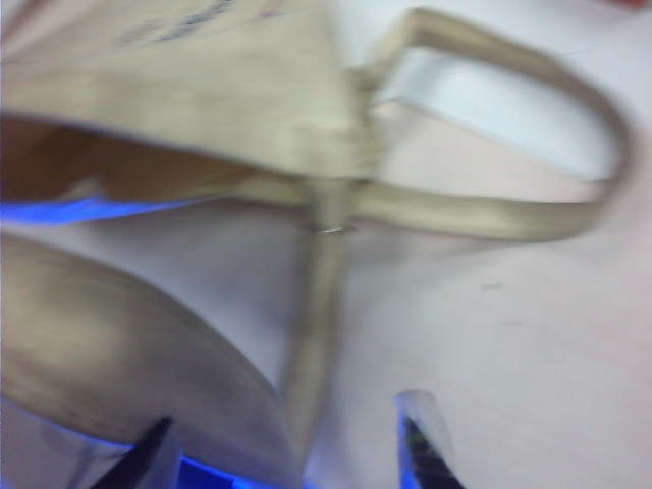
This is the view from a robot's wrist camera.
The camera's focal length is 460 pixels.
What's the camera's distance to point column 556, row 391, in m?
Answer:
Roughly 0.245 m.
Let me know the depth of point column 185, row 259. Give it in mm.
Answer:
It's 326 mm away.
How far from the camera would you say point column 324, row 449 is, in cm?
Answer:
About 25.3 cm.
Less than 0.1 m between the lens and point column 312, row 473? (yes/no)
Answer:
No.
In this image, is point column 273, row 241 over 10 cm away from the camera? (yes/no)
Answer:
Yes.
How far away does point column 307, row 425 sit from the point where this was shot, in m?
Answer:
It's 0.260 m away.
